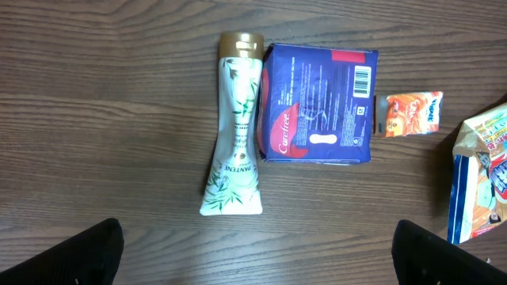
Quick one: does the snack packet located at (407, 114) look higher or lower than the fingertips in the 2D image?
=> In the 2D image, the snack packet located at (407, 114) appears higher than the fingertips.
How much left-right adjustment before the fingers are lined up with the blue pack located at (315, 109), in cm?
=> Roughly 6.4 cm to the right for the blue pack located at (315, 109).
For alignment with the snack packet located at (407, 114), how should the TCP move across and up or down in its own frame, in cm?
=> The alignment correction needed for the snack packet located at (407, 114) in the end effector's frame is 18.5 cm to the right and 3.2 cm down.
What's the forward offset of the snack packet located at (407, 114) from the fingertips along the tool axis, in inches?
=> 8.7 in along the approach axis.
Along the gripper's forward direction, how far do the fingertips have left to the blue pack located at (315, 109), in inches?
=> 7.3 in or so.
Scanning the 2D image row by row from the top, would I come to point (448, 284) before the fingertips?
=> No.
